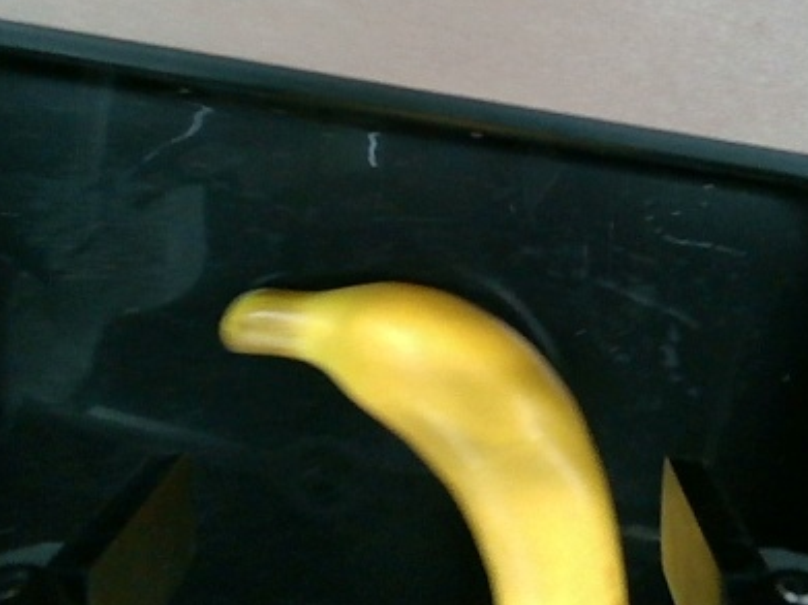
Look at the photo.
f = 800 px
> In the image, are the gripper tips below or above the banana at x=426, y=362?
below
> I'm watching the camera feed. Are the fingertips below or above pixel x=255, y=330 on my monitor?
below
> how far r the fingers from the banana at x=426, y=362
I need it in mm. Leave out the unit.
41
